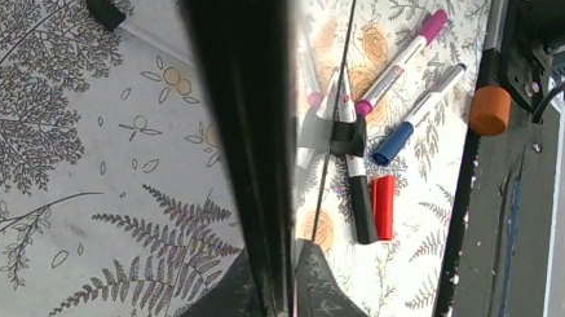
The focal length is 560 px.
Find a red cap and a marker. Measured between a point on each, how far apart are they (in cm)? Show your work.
Red cap: pixel (385, 183), depth ≈ 35.4 cm
Marker: pixel (431, 27), depth ≈ 42.3 cm
Offset across the image ≈ 12.7 cm
Depth offset = 42.3 - 35.4 = 6.9 cm
Straight-line distance = sqrt(offset across the image^2 + depth offset^2) = sqrt(12.7^2 + 6.9^2) = 14.5 cm
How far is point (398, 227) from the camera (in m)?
0.370
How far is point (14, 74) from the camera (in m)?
0.230
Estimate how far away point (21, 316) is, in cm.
21.5
